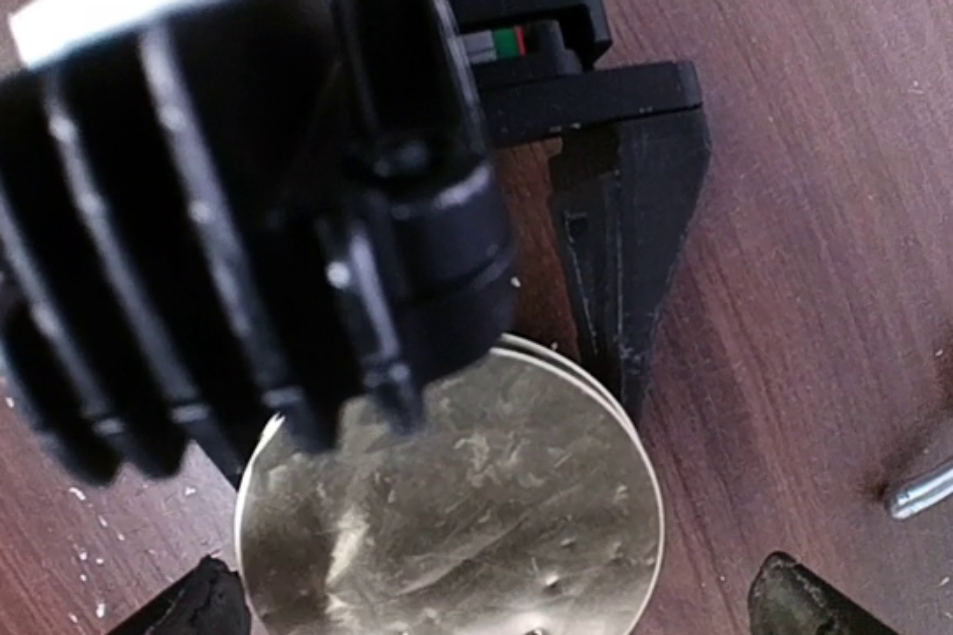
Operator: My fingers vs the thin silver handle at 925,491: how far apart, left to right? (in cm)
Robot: 15.5 cm to the right
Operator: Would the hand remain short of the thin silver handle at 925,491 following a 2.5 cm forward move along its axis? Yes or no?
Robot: yes
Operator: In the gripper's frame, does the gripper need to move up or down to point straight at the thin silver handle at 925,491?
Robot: down
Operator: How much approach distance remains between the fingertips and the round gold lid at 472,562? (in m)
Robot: 0.011 m
